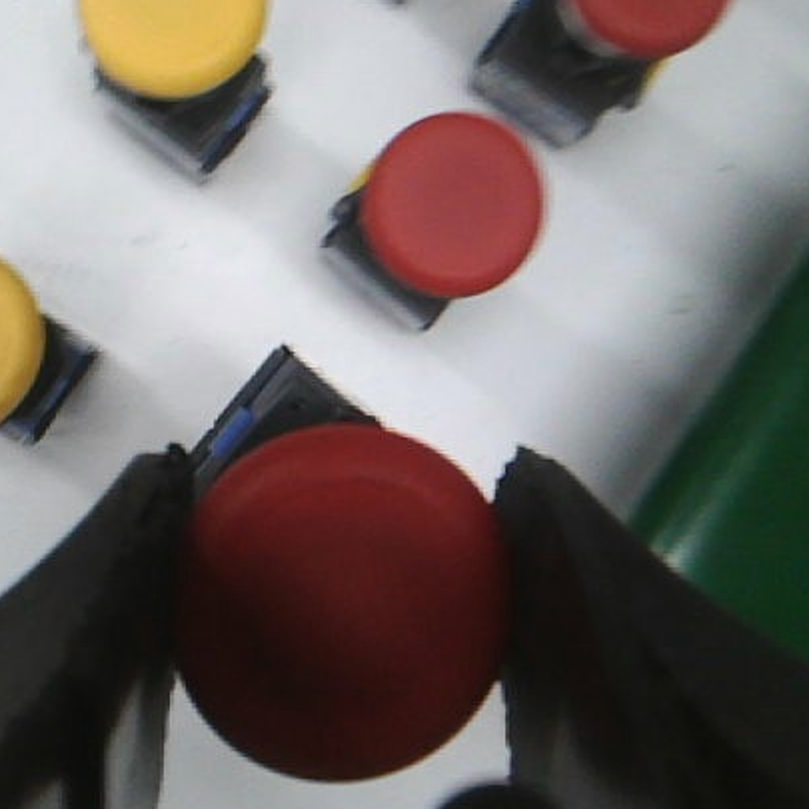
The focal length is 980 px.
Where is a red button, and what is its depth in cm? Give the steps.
Pixel: (340, 624)
Edges: (341, 424), (341, 780)
Apparent span = 780 - 424 = 356 px
True span ≈ 3.7 cm
Depth = focal length * true span / apparent span = 980 * 3.7 / 356 = 10.2 cm
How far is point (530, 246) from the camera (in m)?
0.21
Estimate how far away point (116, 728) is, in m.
0.08
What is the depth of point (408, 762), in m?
0.10
